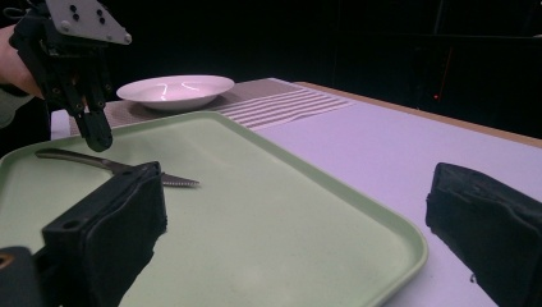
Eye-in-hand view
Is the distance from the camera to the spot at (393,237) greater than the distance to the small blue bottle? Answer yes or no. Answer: No small blue bottle in view
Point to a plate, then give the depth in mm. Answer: (175,90), 585 mm
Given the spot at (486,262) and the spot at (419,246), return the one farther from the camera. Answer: The spot at (419,246)
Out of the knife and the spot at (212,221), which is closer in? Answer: The spot at (212,221)
